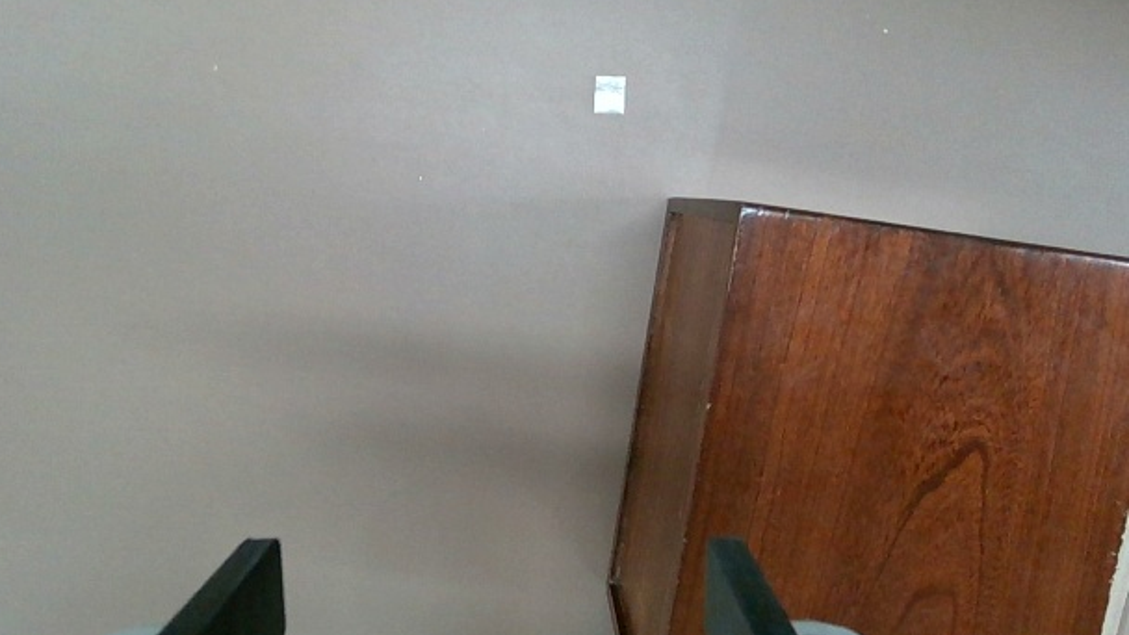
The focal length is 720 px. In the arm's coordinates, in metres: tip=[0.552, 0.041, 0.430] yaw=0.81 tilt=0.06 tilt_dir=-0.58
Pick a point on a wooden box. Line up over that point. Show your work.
Wooden box: at (888, 405)
Spot straight below the gripper: (522, 281)
Error right in the image ≈ 0.205 m
Error up in the image ≈ -0.043 m
Image right, in the arm's axes = (cos(yaw), sin(yaw)) = (cos(0.81), sin(0.81)) = (0.689, 0.724)
Image up, in the arm's axes = (-sin(yaw), cos(yaw)) = (-0.724, 0.689)
Move = error right · image right + error up · image up = 0.205 · (0.689, 0.724) + (-0.043) · (-0.724, 0.689) = (0.172, 0.119) m
New position = tip + move = (0.552, 0.041) + (0.172, 0.119) = (0.724, 0.160) m
Length of the move = √(0.172² + 0.119²) = 0.209 m
Lined up to begin with (within 0.02 m)? 0.209 ≥ 0.02, so no
